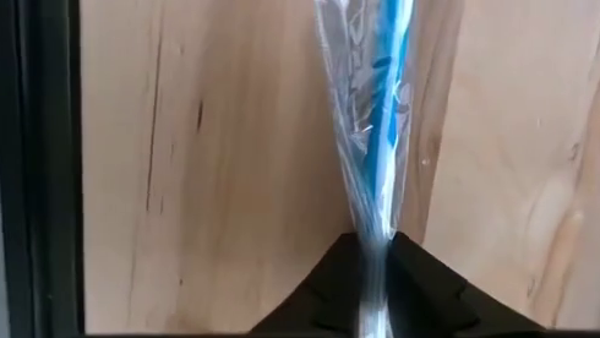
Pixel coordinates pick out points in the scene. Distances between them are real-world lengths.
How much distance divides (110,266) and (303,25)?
8.3 centimetres

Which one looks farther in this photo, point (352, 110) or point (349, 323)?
point (352, 110)

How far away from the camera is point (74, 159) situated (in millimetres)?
109

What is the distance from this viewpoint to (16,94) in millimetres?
104

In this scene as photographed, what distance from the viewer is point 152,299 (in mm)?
115

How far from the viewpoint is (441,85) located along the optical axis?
0.311ft

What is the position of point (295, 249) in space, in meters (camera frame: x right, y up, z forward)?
(-0.001, -0.020, 0.102)

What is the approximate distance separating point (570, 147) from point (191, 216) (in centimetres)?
9.9

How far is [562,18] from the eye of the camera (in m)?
0.089

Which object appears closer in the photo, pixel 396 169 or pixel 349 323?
pixel 349 323

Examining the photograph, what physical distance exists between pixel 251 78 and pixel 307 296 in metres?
0.052

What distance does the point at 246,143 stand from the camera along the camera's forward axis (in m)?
0.099

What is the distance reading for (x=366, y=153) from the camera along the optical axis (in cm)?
9.1

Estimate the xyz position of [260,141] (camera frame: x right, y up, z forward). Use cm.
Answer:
(-0.9, 0.7, 9.8)

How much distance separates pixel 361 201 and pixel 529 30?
0.057 meters

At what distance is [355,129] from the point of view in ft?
0.300

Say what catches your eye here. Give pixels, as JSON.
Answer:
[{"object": "clear wrapper", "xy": [382, 105]}]
